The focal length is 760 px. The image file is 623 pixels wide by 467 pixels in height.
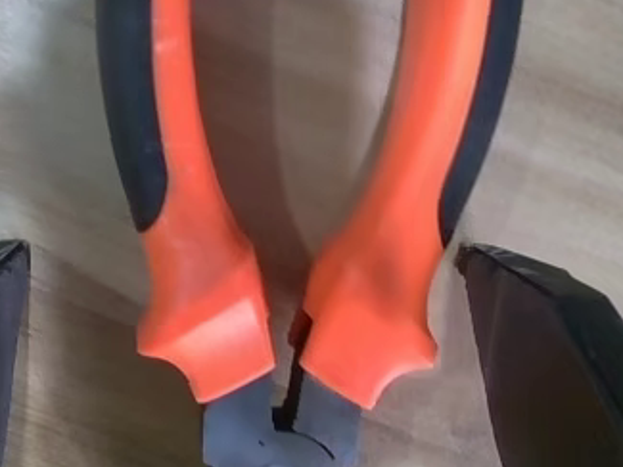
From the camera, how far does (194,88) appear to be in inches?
4.29

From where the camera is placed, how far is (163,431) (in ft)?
0.380

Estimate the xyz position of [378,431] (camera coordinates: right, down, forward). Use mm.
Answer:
(10, 31, 122)

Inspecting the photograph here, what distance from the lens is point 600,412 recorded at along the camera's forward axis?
89 millimetres

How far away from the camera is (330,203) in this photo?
0.377 feet

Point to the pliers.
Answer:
(432, 87)

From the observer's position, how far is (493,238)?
12.0 cm

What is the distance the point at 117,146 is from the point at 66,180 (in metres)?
0.014

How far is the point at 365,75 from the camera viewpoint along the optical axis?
112 millimetres

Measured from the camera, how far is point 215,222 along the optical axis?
100mm

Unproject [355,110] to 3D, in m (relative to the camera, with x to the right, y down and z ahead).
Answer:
(0.006, -0.018, 0.113)

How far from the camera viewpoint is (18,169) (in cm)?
10.5

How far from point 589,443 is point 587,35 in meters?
0.059

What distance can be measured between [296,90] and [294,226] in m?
0.020

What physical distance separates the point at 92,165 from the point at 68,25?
20 mm
